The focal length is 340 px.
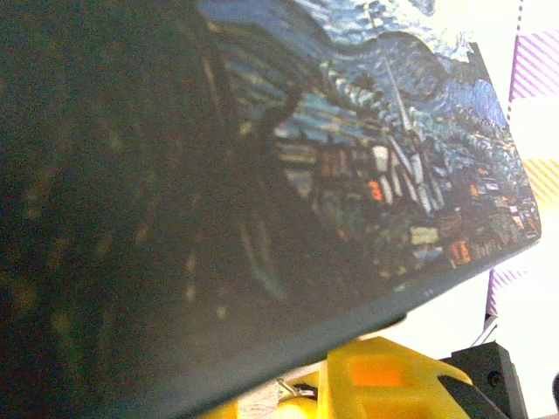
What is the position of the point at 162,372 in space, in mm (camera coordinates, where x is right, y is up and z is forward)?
(-15, -22, 45)

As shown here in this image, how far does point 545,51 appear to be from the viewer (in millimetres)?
472

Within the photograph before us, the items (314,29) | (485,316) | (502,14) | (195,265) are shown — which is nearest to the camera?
(195,265)

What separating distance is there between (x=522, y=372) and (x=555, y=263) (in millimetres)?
198

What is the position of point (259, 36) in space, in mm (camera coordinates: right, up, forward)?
(-3, 36, 70)

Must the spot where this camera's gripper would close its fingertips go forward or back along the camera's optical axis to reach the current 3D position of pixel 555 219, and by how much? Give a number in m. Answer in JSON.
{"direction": "forward", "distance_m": 0.401}

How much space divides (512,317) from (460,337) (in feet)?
0.495

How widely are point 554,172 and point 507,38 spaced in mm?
207

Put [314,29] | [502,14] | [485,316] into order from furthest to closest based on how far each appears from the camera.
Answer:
1. [485,316]
2. [502,14]
3. [314,29]

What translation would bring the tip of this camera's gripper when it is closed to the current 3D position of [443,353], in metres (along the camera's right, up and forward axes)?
(0.216, -0.149, 0.344)

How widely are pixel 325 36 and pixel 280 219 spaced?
51 millimetres

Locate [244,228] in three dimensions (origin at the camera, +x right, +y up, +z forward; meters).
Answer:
(-0.005, -0.003, 0.056)

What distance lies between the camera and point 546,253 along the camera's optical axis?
509 mm

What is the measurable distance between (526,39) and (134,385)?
640 mm

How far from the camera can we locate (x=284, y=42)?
74 mm

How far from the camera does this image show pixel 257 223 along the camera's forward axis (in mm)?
58

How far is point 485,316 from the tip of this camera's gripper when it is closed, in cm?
62.4

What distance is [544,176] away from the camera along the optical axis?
1.622 ft

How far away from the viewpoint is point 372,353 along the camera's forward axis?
0.231ft

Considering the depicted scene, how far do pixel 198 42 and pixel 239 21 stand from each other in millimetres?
12

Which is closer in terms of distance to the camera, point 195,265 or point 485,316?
point 195,265

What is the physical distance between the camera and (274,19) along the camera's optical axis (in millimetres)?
74

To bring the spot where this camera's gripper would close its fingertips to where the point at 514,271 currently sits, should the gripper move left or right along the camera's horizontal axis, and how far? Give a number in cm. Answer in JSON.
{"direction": "right", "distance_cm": 38.3}

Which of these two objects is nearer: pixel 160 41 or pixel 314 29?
pixel 160 41

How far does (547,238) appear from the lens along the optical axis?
19.86 inches

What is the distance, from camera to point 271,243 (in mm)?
59
